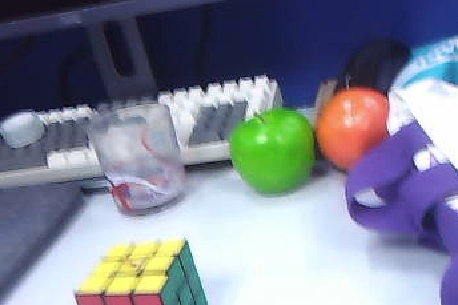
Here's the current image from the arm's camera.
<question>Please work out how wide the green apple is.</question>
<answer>7.5 centimetres.</answer>
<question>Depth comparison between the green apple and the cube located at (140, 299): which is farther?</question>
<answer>The green apple.</answer>
